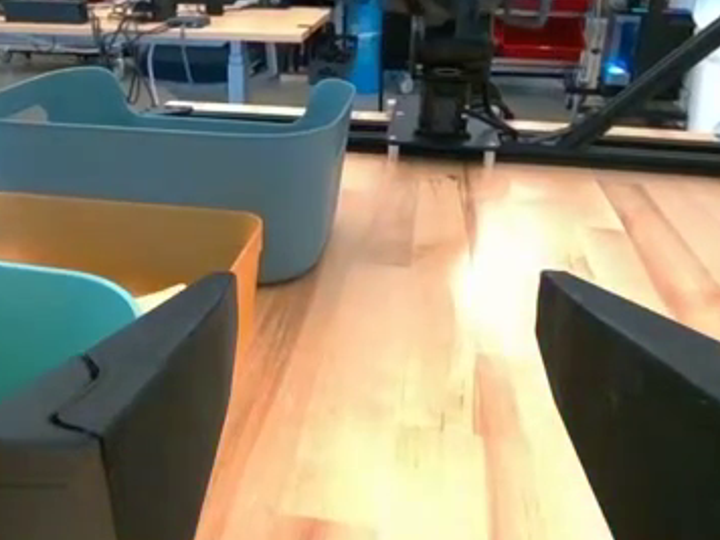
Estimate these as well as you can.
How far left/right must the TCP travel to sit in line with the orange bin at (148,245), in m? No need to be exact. Left 0.14m.
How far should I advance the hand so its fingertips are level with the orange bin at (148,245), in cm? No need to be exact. Approximately 31cm.
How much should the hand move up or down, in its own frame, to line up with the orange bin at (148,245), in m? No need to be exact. Down 0.13m.
